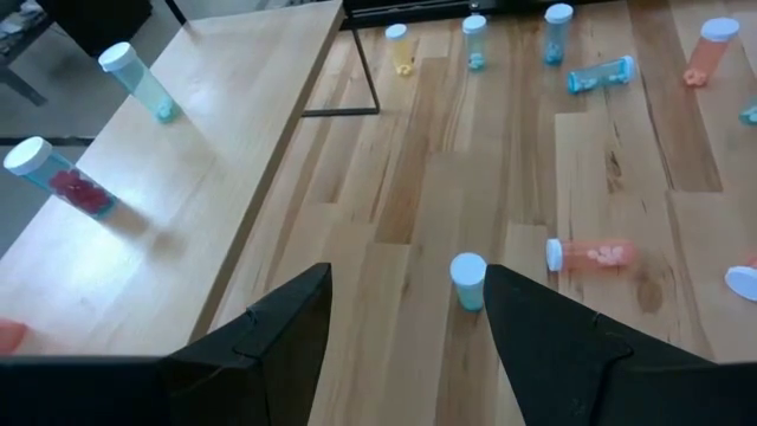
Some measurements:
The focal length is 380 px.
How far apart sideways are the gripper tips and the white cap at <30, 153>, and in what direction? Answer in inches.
Left: 9 inches
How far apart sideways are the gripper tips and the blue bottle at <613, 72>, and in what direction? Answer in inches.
Right: 9 inches
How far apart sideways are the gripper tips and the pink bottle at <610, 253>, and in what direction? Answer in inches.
Right: 7 inches
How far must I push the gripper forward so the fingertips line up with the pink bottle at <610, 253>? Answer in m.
0.19 metres
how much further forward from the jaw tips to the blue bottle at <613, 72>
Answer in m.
0.35 metres
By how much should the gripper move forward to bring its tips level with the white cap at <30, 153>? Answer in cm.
14 centimetres
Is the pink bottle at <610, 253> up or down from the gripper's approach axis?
Down
